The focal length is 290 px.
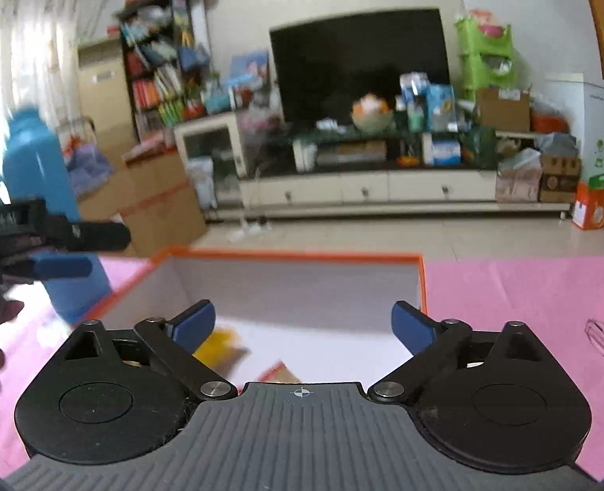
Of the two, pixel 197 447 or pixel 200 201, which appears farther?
pixel 200 201

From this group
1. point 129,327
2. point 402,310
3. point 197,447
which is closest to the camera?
point 197,447

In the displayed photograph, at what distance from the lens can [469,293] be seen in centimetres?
33.3

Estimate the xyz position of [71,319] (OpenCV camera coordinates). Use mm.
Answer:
(-387, 128, 370)

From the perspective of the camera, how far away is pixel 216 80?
5.956ft

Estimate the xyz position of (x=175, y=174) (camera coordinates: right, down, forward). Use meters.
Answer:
(-0.716, -0.394, 1.522)

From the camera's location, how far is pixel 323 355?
29.2 cm

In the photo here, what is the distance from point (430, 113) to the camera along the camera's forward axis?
50.45 inches

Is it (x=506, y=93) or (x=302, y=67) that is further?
(x=302, y=67)

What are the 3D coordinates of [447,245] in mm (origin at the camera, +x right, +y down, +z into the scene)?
(652, 5, 1213)

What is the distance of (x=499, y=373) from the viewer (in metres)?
0.055

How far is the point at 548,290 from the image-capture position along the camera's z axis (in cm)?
29.2

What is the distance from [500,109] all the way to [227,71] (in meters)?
1.906

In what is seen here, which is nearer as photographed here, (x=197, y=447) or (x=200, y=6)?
(x=197, y=447)

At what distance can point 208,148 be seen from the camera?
5.883 feet

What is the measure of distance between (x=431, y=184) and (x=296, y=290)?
1270mm

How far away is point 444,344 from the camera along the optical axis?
7.5cm

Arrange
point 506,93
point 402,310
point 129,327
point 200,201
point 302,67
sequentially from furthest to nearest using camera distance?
point 200,201 → point 302,67 → point 506,93 → point 129,327 → point 402,310

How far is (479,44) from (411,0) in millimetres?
605

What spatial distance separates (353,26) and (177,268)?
165.9 cm

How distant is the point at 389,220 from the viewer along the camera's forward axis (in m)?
1.513

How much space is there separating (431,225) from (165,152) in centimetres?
162.4

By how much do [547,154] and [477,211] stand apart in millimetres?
534
